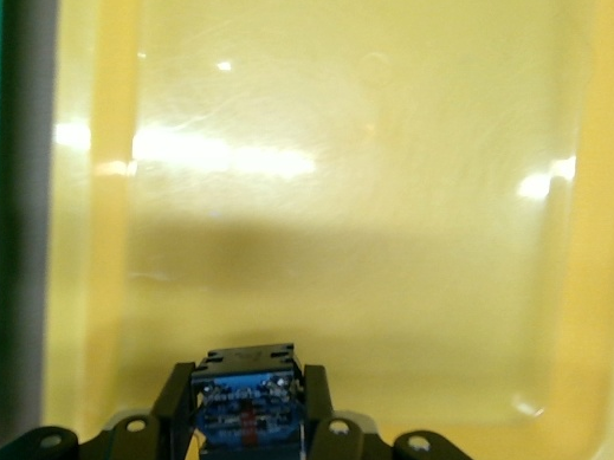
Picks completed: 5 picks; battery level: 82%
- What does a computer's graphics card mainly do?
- It produces the images that are shown on the screen.
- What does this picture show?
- It shows the inside of an empty, shiny yellow bin seen from above, with black gripper parts and a blue circuit board at the bottom edge.
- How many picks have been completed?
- 5 picks have been completed.
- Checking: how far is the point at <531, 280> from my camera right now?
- about 239 mm
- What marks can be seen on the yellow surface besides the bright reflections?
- It has fine, faint scratches and scuffs.
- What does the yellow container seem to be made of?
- Smooth, shiny plastic
